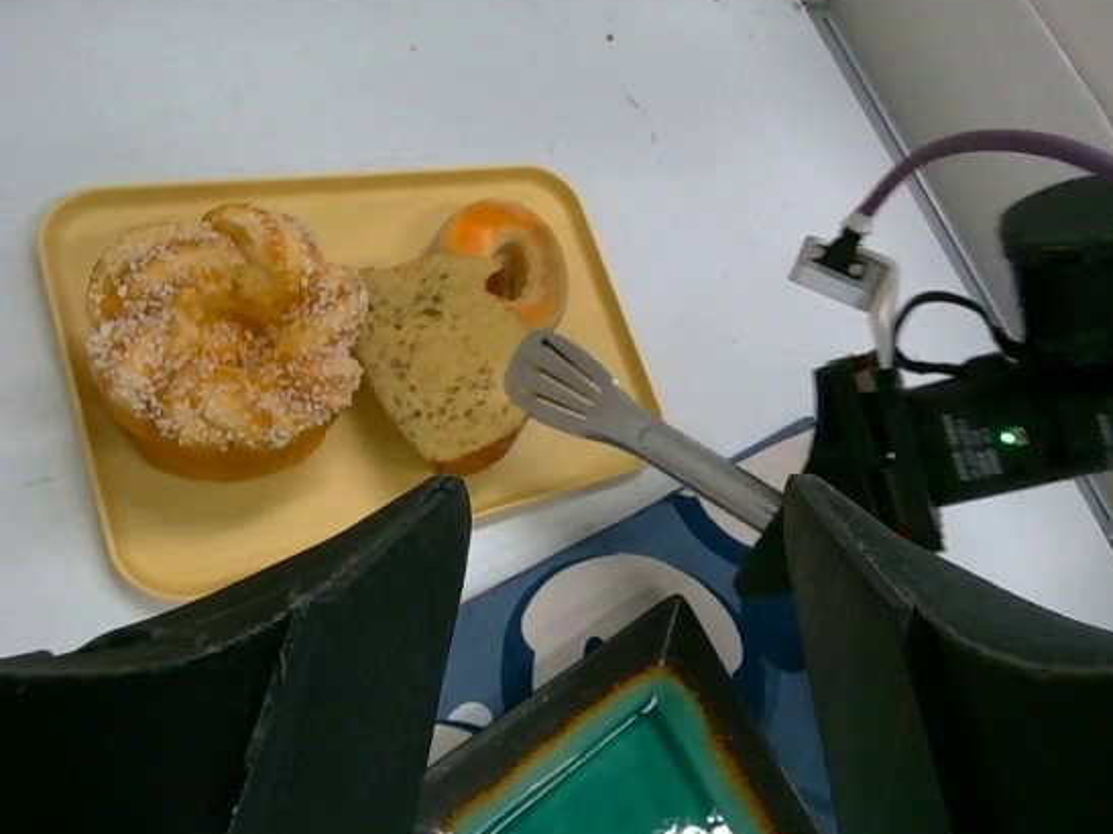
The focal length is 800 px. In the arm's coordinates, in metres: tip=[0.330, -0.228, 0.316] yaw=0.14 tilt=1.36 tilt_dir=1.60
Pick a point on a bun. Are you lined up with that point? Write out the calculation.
Bun: at (220, 336)
Spot straight below the gripper: (370, 670)
Error right in the image ≈ -0.094 m
Error up in the image ≈ 0.135 m
Image right, in the arm's axes = (cos(yaw), sin(yaw)) = (cos(0.14), sin(0.14)) = (0.990, 0.140)
Image up, in the arm's axes = (-sin(yaw), cos(yaw)) = (-0.140, 0.990)
Move = error right × image right + error up × image up = -0.094 × (0.990, 0.140) + 0.135 × (-0.140, 0.990) = (-0.112, 0.120) m
Target = tip + move = (0.330, -0.228) + (-0.112, 0.120) = (0.218, -0.108) m
Length of the move = √((-0.112)² + 0.120²) = 0.164 m
Lined up (within 0.02 m)? 0.164 ≥ 0.02, so no
